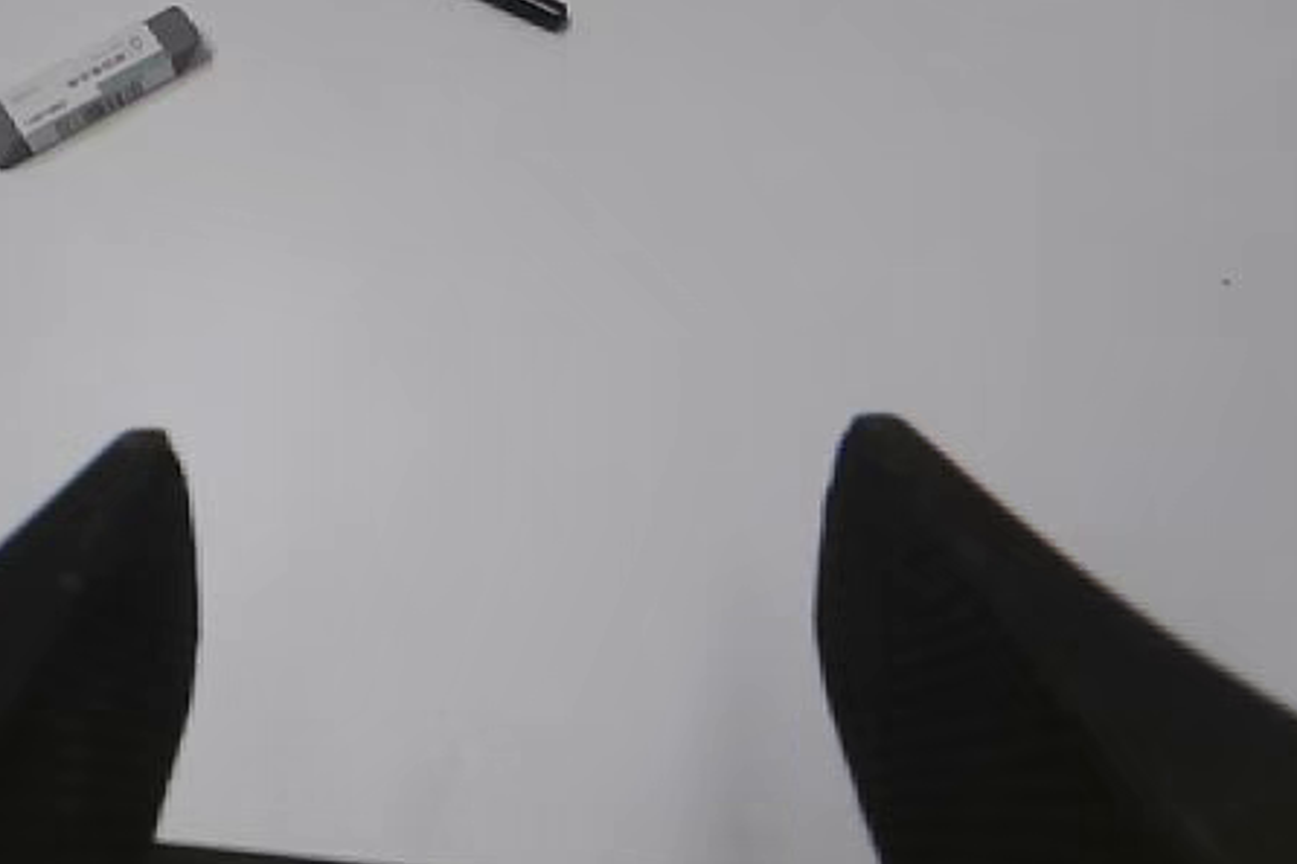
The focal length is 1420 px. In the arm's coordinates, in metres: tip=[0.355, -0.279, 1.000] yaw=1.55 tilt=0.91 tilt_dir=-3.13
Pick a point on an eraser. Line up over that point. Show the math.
Eraser: at (91, 80)
Where the gripper would land: (549, 812)
Error right in the image ≈ -0.119 m
Error up in the image ≈ 0.185 m
Image right, in the arm's axes = (cos(yaw), sin(yaw)) = (cos(1.55), sin(1.55)) = (0.021, 1.000)
Image up, in the arm's axes = (-sin(yaw), cos(yaw)) = (-1.000, 0.021)
Move = error right × image right + error up × image up = -0.119 × (0.021, 1.000) + 0.185 × (-1.000, 0.021) = (-0.187, -0.115) m
New position = tip + move = (0.355, -0.279) + (-0.187, -0.115) = (0.168, -0.394) m
Distance to move = √((-0.187)² + (-0.115)²) = 0.220 m
Lined up to begin with (within 0.02 m)? 0.220 ≥ 0.02, so no
